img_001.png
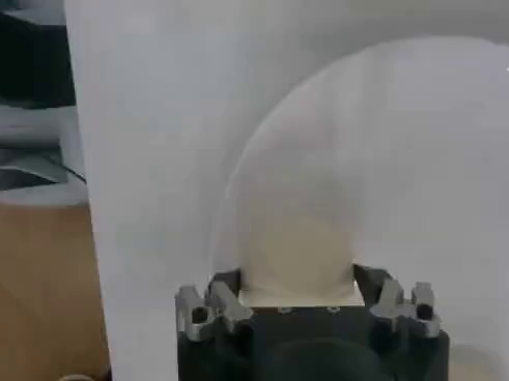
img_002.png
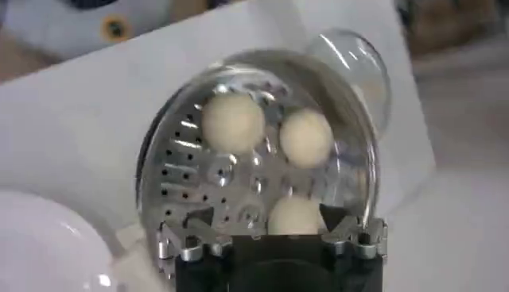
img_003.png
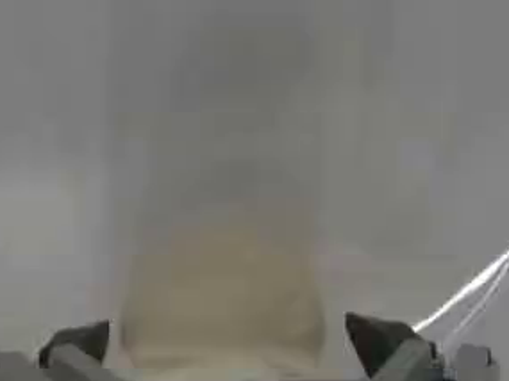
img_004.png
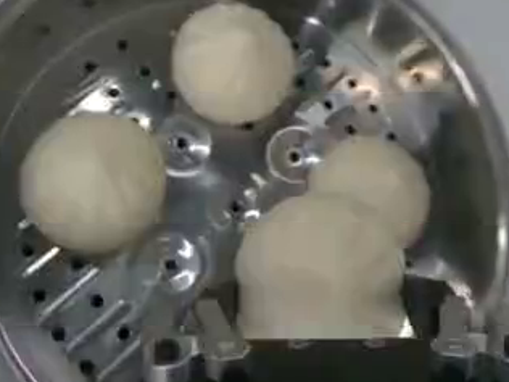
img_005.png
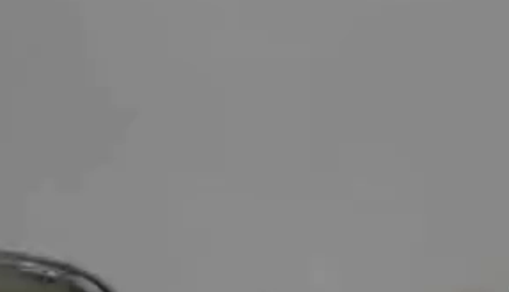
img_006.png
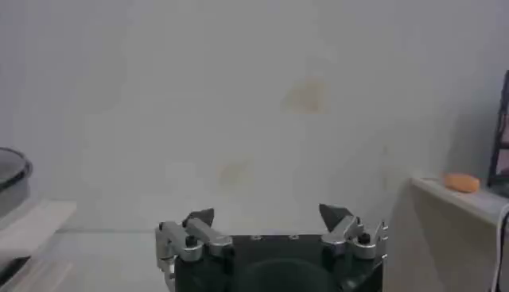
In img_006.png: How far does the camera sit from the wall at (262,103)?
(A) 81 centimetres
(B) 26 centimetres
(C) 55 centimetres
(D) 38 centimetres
C
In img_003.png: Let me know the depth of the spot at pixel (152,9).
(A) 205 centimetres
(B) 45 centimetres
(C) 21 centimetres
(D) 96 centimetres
C
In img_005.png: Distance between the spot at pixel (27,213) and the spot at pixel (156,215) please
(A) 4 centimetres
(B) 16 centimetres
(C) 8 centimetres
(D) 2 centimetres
B
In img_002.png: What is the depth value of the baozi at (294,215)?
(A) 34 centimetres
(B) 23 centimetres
A
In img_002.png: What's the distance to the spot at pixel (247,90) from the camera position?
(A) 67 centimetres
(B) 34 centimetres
B
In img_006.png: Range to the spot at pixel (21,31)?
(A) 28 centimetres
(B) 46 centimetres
B
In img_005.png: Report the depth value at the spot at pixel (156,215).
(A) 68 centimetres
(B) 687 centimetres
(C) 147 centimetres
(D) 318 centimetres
A
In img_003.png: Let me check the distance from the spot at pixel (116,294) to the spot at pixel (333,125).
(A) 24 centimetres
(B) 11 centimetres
B
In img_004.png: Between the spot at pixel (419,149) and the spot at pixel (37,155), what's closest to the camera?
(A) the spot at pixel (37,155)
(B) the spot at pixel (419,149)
A
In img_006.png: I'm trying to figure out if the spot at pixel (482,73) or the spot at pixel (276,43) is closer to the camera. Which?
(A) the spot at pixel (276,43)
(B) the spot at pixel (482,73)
A
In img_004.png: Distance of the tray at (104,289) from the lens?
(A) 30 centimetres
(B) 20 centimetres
A
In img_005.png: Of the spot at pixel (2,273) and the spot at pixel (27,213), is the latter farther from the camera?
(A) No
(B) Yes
B
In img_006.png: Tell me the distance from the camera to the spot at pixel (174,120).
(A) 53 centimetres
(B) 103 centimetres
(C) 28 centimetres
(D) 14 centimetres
A
